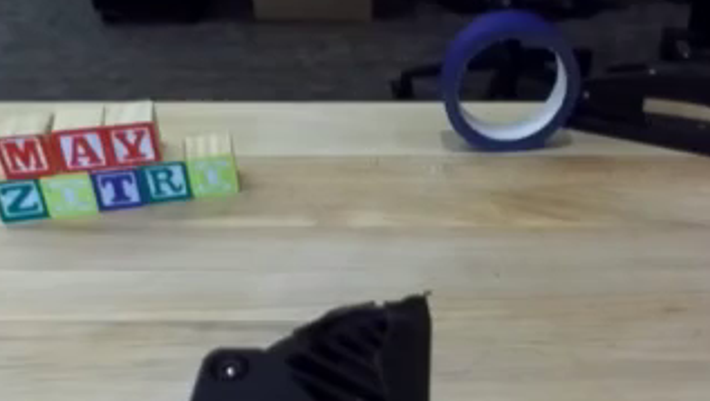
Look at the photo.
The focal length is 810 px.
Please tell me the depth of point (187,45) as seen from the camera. 315.2cm
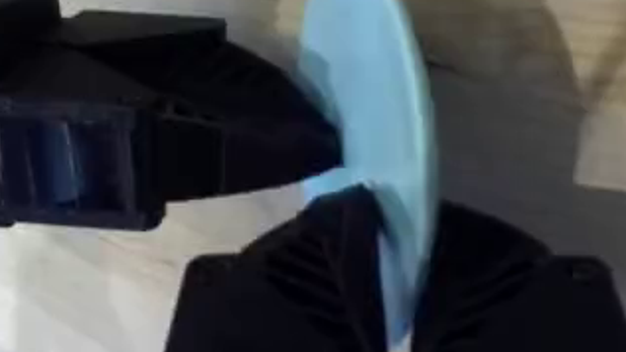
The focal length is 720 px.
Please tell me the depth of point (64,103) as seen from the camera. 19.1cm
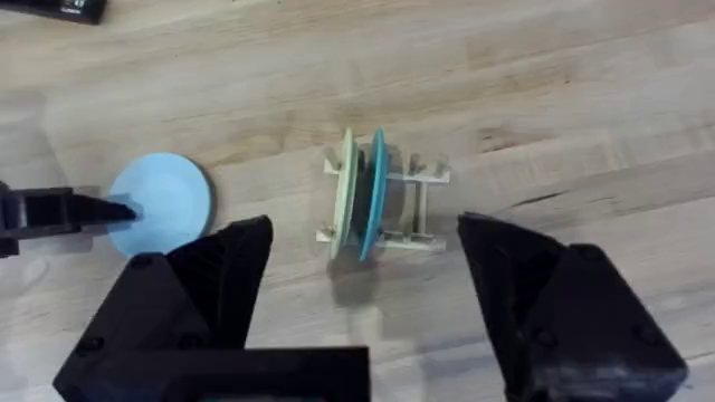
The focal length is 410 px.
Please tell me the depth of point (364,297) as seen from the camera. 40.1cm
